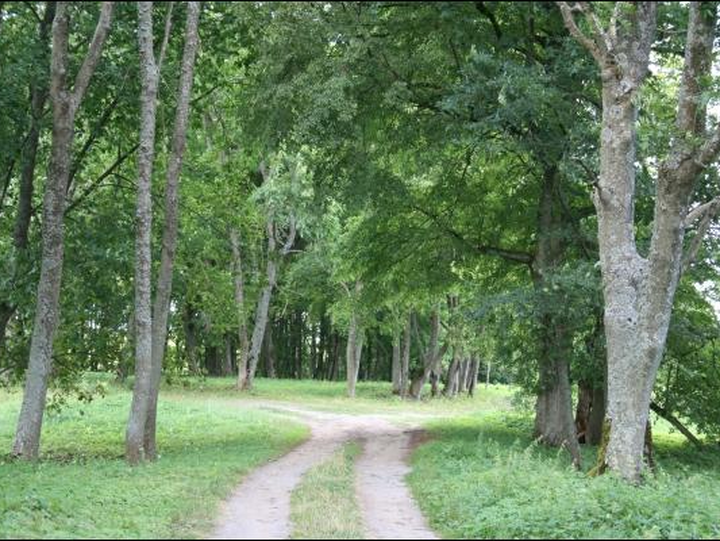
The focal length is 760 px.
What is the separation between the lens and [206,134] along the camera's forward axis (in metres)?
22.3

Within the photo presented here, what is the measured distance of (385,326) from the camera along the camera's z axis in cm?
3765

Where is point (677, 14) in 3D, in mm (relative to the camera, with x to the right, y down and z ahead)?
(5566, -4490, 13373)

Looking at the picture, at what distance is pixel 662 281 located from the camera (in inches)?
492

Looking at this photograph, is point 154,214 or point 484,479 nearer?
point 484,479

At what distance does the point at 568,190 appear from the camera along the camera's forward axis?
19009mm

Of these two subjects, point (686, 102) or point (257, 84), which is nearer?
point (686, 102)

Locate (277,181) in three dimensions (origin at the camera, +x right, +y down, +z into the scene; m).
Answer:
(-3.34, -3.59, 30.72)

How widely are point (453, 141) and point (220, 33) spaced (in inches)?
239

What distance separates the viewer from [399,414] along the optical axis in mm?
30164

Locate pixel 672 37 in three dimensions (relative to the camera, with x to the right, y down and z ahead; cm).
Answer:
(613, -458, 1499)

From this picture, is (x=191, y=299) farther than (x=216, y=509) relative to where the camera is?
Yes

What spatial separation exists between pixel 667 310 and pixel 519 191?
27.2 ft

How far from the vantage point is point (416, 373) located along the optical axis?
41.8 meters

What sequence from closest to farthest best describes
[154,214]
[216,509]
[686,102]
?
1. [216,509]
2. [686,102]
3. [154,214]

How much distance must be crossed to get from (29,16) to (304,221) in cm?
1775

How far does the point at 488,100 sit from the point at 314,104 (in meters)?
3.57

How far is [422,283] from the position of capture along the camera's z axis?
846 inches

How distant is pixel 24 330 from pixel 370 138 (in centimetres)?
945

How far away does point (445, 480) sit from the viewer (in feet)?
41.9

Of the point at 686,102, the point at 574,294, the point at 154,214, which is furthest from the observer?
the point at 154,214

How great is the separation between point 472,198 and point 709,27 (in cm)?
879

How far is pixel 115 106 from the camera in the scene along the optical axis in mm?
17177
